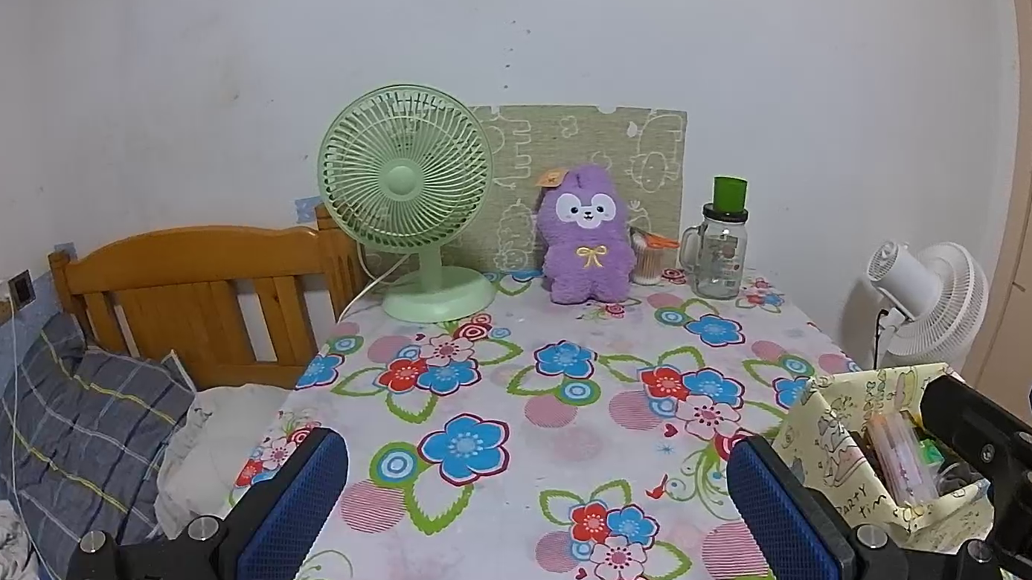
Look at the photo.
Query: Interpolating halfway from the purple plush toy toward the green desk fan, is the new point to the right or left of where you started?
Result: left
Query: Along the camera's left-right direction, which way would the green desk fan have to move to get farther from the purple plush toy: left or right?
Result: left
